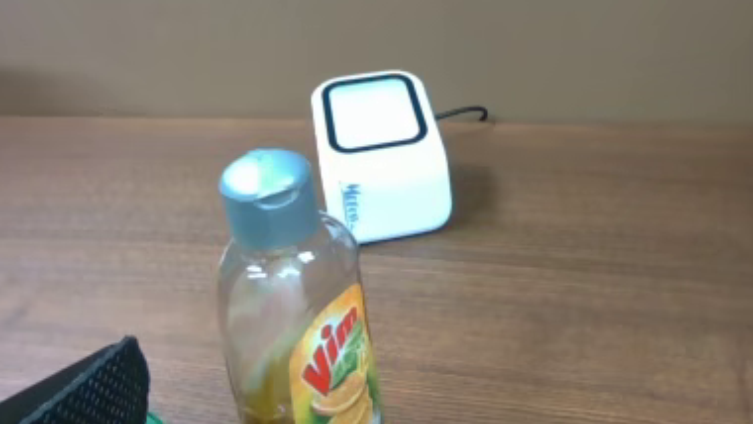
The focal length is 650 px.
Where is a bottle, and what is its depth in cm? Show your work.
Pixel: (290, 282)
Edges: (223, 339), (365, 316)
Span in the image = sqrt((365 - 223)^2 + (339 - 316)^2) = 144 px
Real span: about 5.3 cm
Depth = focal length * real span / span in the image = 650 * 5.3 / 144 = 23.9 cm
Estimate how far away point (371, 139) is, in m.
0.470
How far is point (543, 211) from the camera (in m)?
0.488
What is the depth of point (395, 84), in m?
0.517
